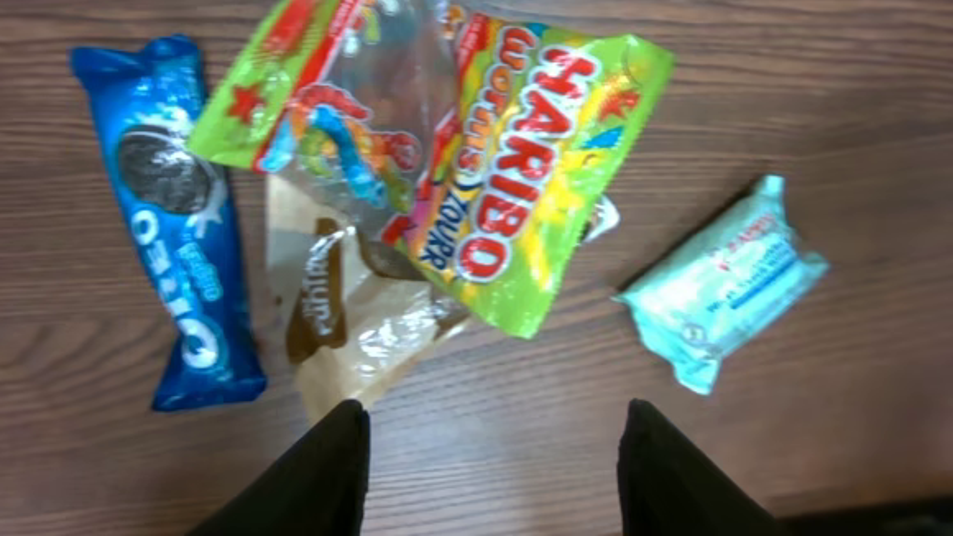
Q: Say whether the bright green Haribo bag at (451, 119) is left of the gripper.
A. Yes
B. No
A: A.
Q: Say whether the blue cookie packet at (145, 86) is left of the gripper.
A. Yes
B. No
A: A.
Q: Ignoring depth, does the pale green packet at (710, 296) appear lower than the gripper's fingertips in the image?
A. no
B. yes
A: A.
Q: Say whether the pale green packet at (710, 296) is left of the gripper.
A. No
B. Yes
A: A.
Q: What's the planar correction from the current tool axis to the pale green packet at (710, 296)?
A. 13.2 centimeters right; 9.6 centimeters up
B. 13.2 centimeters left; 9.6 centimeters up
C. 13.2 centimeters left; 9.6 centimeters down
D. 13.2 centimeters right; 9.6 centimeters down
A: D.
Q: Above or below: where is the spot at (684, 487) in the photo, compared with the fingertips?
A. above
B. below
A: B.
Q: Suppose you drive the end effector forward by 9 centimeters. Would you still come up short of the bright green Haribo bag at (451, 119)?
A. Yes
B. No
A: A.
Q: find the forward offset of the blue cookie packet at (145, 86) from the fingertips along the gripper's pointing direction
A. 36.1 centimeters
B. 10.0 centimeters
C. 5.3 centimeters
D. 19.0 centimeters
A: D.
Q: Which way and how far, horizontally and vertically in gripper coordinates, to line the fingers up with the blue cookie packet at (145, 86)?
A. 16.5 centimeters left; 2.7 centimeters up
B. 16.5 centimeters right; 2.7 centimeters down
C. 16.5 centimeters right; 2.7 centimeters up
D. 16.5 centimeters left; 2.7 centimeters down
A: A.
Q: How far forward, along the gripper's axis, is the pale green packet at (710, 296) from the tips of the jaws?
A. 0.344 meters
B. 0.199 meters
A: B.
